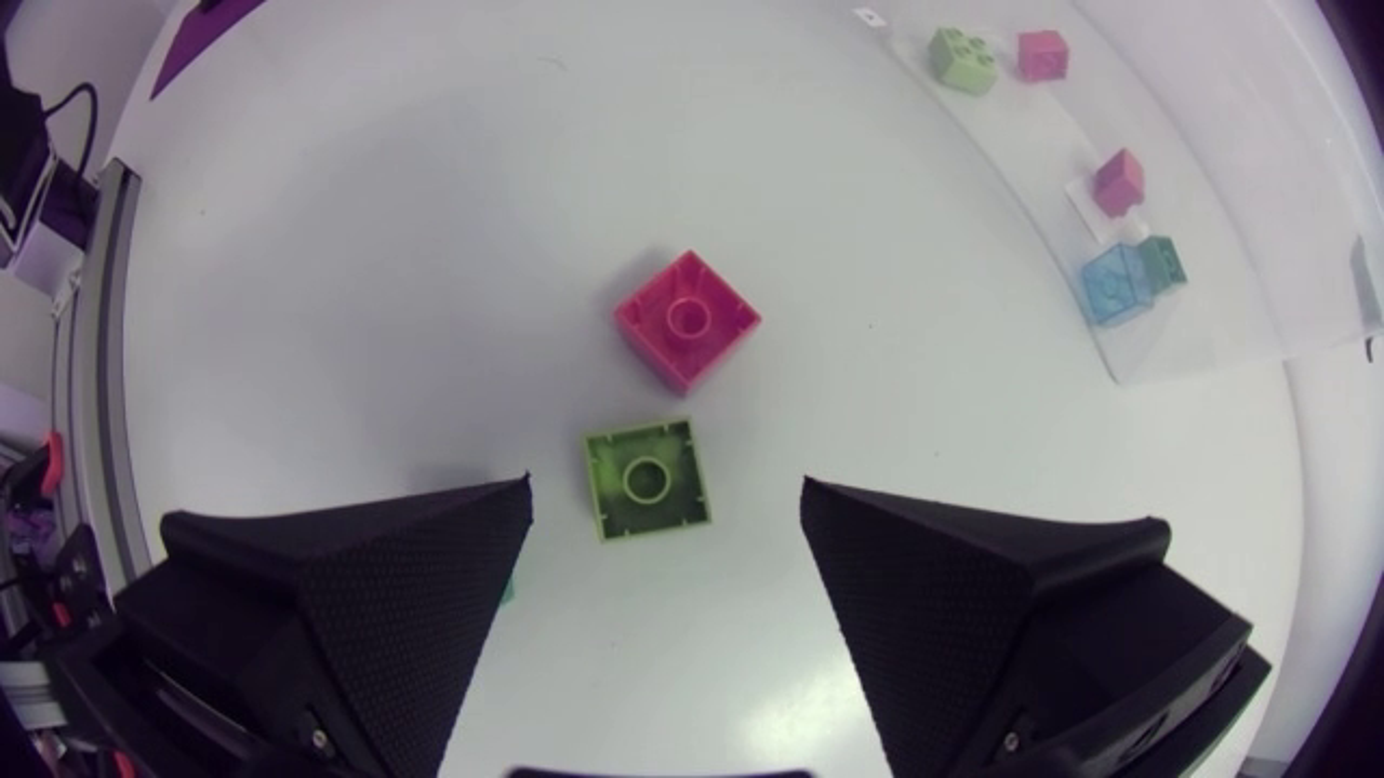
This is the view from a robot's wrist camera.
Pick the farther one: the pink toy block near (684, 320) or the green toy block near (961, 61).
The green toy block
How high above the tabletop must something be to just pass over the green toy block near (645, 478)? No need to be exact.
Roughly 1in
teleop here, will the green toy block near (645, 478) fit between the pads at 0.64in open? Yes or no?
No
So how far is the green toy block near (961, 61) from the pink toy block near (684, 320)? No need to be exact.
Roughly 8in
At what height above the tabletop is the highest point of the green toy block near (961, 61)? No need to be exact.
Roughly 1in
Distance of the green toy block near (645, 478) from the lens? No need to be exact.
Roughly 5in
